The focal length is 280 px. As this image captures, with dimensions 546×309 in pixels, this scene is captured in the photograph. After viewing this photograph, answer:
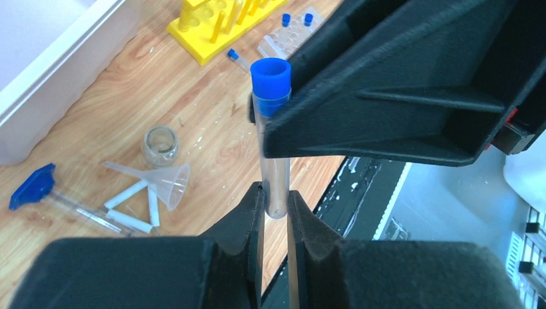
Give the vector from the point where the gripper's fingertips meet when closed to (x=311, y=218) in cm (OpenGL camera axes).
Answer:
(1.3, -0.3, 5.2)

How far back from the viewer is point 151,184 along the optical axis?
1.139 feet

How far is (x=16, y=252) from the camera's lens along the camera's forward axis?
0.985 ft

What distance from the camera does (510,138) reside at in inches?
4.29

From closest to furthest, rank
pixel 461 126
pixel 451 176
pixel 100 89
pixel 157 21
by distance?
pixel 461 126, pixel 100 89, pixel 157 21, pixel 451 176

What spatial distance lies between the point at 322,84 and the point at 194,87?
0.379 metres

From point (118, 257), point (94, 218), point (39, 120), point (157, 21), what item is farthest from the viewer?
point (157, 21)

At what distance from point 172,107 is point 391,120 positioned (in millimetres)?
368

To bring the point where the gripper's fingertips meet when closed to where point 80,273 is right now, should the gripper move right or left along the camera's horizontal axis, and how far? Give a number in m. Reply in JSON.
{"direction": "left", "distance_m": 0.021}

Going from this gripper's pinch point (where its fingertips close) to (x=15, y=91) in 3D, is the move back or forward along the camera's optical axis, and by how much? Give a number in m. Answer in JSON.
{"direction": "forward", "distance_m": 0.063}

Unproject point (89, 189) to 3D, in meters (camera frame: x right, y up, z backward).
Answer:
(-0.232, -0.040, -0.340)

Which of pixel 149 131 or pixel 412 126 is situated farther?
pixel 149 131

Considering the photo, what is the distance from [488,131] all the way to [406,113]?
0.029 meters

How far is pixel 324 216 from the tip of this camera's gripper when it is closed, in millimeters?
336

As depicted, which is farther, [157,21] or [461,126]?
[157,21]

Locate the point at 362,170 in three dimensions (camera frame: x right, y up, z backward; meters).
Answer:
(0.159, -0.024, -0.519)

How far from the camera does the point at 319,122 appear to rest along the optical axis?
88 mm

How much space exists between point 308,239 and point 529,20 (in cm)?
8.9

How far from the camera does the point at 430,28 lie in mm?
75

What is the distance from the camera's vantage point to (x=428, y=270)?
31 millimetres

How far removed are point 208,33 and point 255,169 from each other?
22.9 centimetres

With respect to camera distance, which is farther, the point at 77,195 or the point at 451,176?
the point at 451,176

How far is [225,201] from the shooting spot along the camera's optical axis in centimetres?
40.4

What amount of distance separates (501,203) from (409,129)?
762mm

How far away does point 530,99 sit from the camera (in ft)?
0.341

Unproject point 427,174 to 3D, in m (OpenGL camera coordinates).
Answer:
(0.318, -0.037, -0.585)

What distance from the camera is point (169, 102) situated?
403mm
